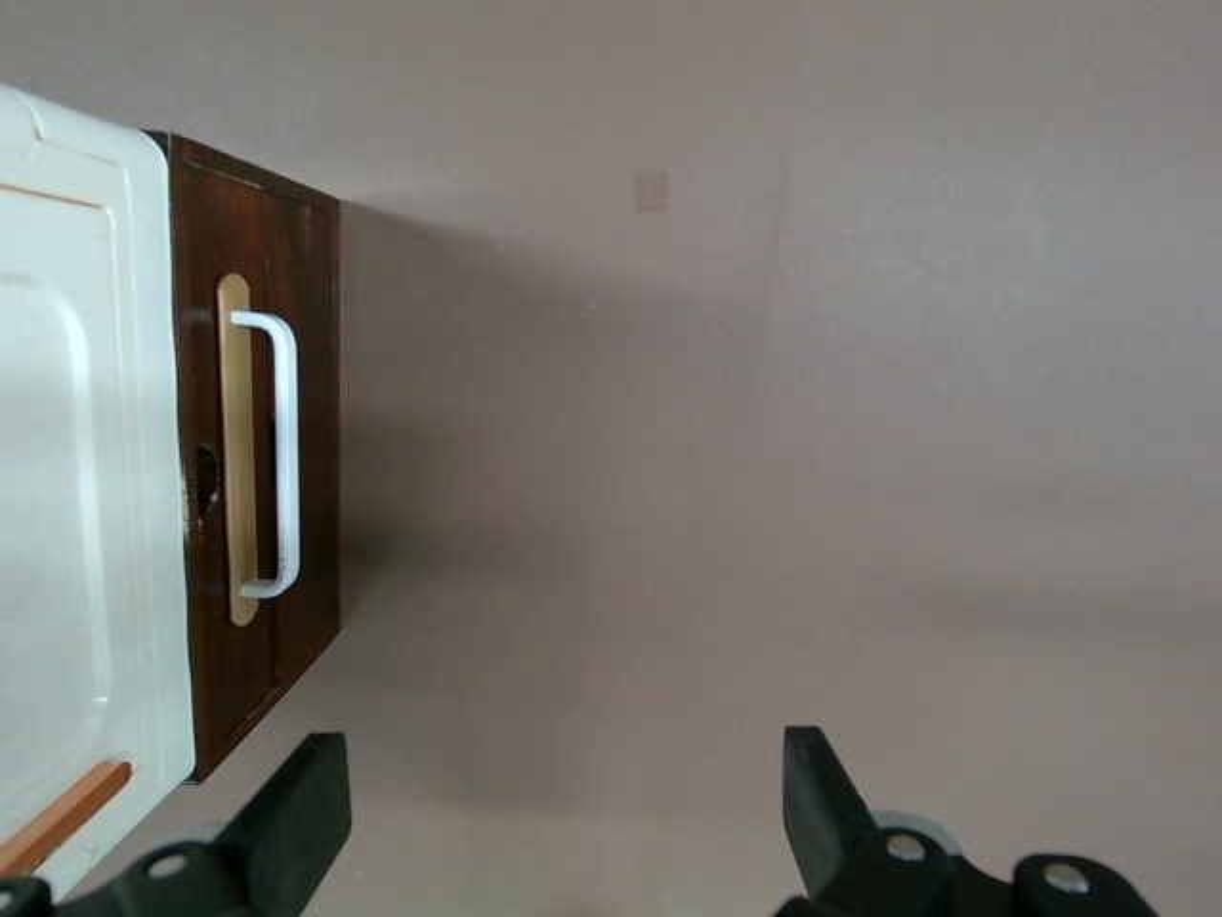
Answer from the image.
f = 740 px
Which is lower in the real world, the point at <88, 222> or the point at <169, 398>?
point at <169, 398>
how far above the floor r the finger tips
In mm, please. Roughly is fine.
418
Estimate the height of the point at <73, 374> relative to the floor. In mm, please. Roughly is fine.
267
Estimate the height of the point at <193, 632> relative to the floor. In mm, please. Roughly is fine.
204
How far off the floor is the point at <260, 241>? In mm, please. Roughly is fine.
116
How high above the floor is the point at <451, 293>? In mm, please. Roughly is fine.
0
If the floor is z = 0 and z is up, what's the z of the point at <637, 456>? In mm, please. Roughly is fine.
0
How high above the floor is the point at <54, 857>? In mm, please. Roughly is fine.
305
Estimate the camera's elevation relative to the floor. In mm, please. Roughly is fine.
566
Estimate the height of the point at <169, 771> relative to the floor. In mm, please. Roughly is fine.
231
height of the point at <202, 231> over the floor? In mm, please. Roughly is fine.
173
